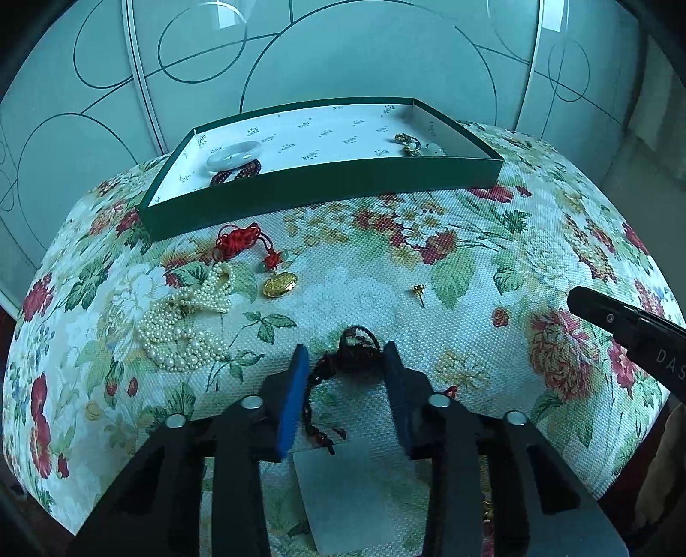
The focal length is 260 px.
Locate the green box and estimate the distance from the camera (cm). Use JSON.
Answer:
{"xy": [326, 193], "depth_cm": 19.6}

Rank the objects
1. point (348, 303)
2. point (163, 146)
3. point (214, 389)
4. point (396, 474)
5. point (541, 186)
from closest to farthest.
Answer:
point (396, 474)
point (214, 389)
point (348, 303)
point (541, 186)
point (163, 146)

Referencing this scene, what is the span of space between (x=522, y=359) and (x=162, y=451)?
6.67 inches

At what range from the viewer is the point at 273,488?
0.09 metres

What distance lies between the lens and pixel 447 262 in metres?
0.17

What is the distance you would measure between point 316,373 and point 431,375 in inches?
2.28

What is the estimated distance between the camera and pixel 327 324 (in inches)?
5.55

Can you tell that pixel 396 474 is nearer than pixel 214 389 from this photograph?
Yes

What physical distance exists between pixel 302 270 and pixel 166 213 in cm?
12.3

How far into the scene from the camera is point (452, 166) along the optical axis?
19.5 cm

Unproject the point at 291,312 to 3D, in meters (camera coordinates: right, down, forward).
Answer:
(-0.031, 0.014, 0.145)

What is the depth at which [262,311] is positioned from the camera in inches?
5.73

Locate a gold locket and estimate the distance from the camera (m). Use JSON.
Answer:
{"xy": [280, 285], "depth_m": 0.151}

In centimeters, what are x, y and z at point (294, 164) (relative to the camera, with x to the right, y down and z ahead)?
(-5.2, -12.4, 24.3)

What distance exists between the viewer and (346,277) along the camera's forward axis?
15.9 cm

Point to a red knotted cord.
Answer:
(240, 242)

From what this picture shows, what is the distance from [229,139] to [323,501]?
1.309 feet

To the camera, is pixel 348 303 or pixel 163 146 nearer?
pixel 348 303

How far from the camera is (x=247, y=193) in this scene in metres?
0.18

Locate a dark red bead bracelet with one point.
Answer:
(242, 174)

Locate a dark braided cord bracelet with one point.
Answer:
(358, 343)

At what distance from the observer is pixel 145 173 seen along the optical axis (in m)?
0.28
